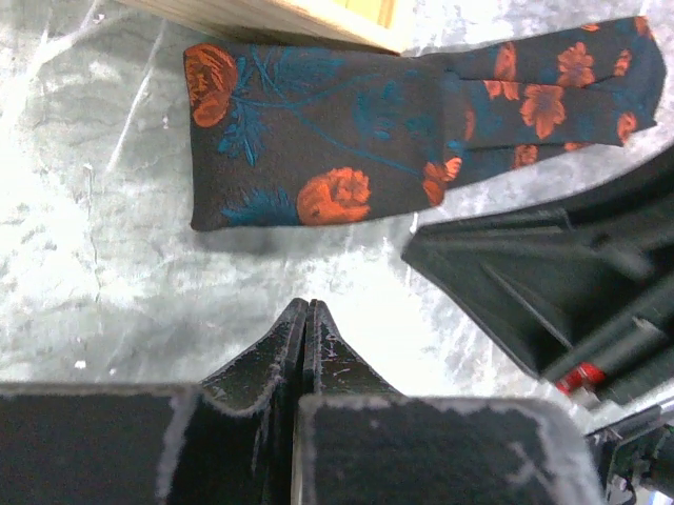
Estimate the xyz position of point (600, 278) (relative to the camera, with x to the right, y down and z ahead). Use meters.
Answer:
(0.098, 0.010, 0.169)

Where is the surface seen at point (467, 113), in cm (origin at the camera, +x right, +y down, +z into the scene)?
(6.1, -6.6, 21.5)

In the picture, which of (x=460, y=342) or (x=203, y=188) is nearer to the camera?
(x=203, y=188)

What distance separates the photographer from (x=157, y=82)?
0.501ft

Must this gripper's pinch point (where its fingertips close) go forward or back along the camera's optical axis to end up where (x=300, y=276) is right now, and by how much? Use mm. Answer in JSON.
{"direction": "forward", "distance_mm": 50}

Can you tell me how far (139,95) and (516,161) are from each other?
0.20 meters

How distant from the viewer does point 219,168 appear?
0.424 feet

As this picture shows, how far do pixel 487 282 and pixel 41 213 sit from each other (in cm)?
16.8

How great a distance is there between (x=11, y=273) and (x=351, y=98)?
11.8 centimetres

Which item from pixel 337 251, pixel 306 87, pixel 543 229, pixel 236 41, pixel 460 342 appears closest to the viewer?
pixel 306 87

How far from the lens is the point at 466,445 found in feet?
0.10

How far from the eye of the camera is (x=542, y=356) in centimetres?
19.0

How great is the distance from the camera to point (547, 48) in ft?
0.86

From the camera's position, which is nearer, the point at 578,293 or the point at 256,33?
the point at 256,33

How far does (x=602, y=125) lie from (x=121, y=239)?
28.9 cm

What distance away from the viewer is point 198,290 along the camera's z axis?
17.4 centimetres

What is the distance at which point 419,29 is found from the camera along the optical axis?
0.695 ft

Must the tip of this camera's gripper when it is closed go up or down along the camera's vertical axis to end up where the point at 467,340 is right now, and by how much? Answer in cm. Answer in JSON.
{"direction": "down", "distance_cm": 3.4}

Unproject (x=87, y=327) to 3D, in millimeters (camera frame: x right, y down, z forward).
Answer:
(-86, 26, 154)

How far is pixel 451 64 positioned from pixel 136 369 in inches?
7.45

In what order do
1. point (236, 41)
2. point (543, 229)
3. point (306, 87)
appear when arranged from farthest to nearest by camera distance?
point (543, 229) > point (236, 41) > point (306, 87)

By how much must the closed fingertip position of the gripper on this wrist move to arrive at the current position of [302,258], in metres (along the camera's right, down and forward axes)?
(-0.006, -0.016, 0.049)

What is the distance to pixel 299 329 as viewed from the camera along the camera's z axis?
0.362ft

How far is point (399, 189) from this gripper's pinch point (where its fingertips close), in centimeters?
4.8

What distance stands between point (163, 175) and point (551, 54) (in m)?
0.23

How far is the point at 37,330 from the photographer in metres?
0.14

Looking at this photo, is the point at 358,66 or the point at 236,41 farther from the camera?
the point at 236,41
